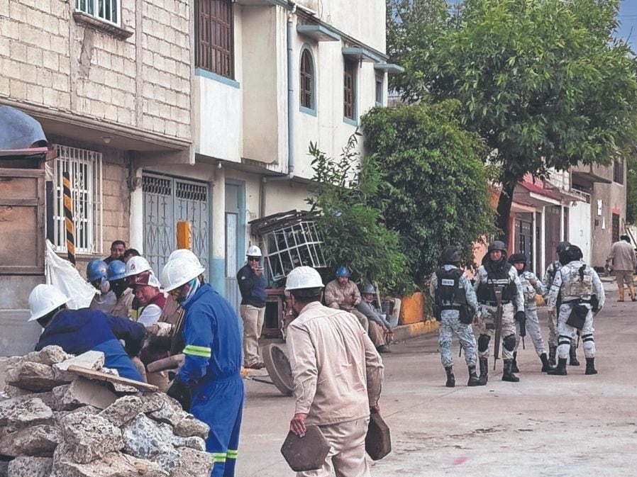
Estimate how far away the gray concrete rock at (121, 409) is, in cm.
607.8
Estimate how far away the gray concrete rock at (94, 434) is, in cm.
575.0
